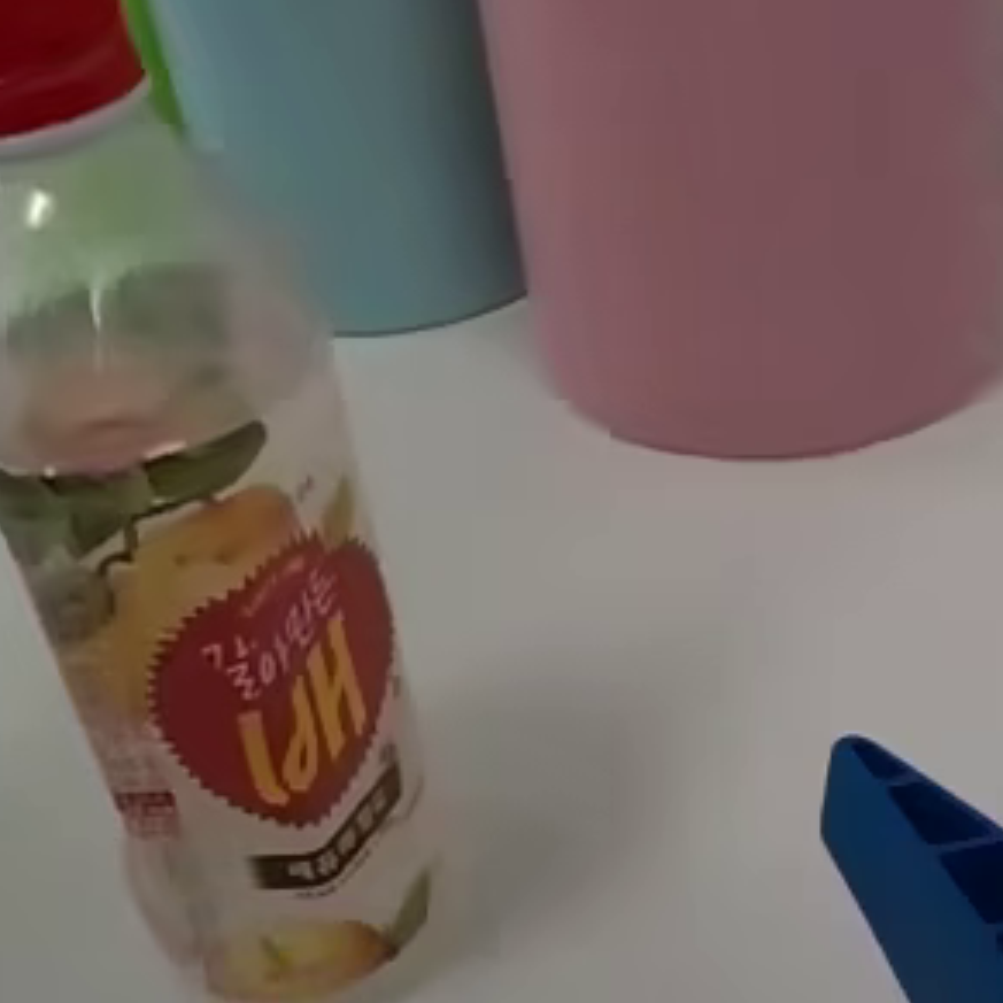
To grasp the orange-and-white label at (x=180, y=539), the gripper must open about 59 mm.
